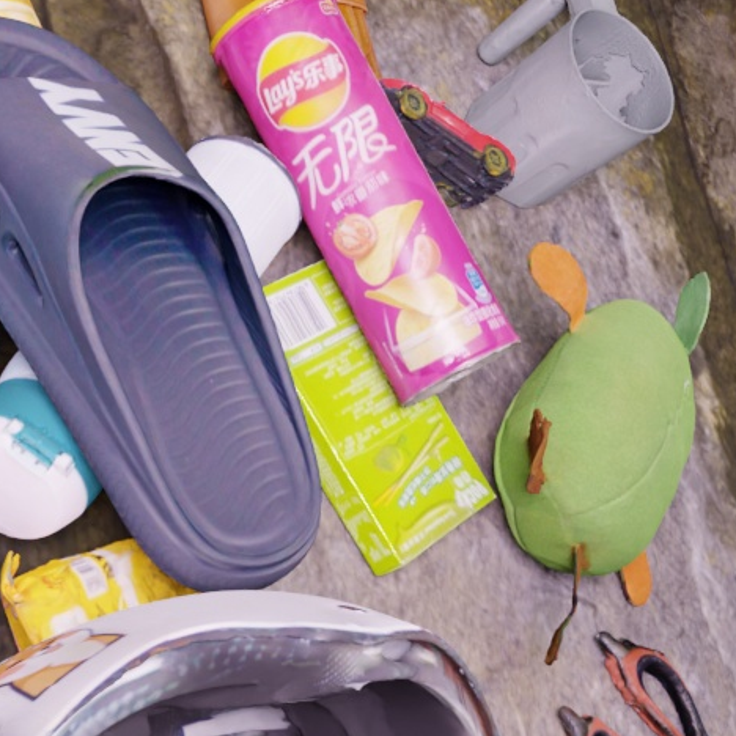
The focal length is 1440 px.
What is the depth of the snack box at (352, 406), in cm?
74.6
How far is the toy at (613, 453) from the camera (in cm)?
79.0
